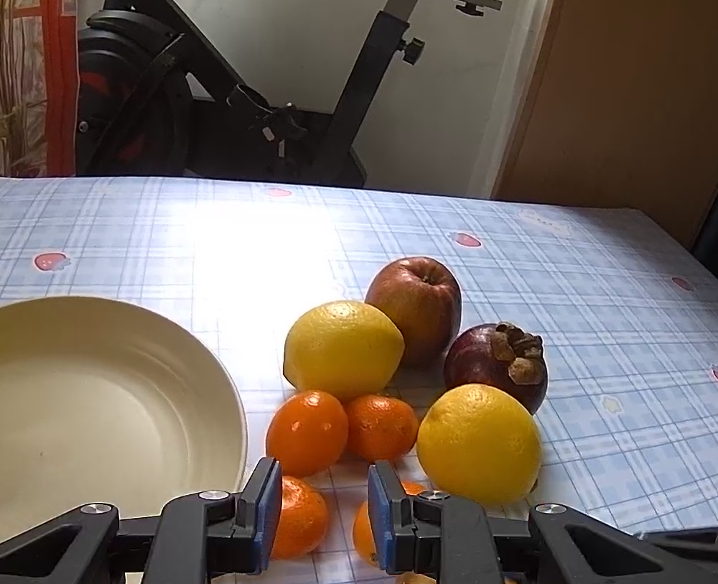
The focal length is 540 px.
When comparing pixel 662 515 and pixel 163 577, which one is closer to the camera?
pixel 163 577

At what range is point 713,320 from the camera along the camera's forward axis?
18.86 inches

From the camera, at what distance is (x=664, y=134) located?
2.097ft

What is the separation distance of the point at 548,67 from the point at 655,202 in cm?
25.0

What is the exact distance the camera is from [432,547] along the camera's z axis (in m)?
0.096

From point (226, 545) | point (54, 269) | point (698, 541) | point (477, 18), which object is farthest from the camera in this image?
point (477, 18)

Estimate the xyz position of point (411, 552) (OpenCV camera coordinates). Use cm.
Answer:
(1.1, 5.1, 9.7)

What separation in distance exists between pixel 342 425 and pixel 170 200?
303 mm

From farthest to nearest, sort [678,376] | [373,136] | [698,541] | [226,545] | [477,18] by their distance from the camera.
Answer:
[373,136] > [477,18] > [678,376] > [698,541] > [226,545]

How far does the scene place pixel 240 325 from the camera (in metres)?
0.331

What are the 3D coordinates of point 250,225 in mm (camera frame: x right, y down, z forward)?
(-90, -56, 440)

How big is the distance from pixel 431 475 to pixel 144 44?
1.099 m

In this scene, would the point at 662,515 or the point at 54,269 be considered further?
the point at 54,269

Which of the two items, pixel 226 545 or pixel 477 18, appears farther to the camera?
pixel 477 18

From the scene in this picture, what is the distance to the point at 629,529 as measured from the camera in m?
0.253

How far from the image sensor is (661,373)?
38.1 cm

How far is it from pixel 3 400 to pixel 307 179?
3.057 feet

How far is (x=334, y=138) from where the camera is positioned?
106.1cm

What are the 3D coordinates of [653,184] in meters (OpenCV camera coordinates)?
(0.423, -0.161, 0.680)

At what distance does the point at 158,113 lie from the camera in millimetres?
1089

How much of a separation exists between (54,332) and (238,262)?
0.153 m

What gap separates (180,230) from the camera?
1.355 ft

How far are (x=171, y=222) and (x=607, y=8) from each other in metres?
0.587
